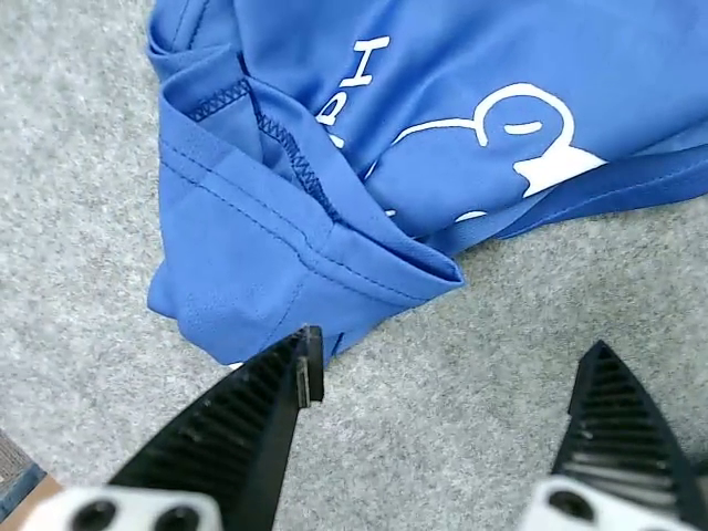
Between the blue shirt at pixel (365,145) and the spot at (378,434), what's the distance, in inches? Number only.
5.1

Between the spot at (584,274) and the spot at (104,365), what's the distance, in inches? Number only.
8.1

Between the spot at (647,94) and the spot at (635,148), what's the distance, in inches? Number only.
0.6

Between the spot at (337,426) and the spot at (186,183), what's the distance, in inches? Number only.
5.1

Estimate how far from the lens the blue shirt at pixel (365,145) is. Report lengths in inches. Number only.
6.6

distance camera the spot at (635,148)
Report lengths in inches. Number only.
5.9

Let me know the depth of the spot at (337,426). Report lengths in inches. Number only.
8.8

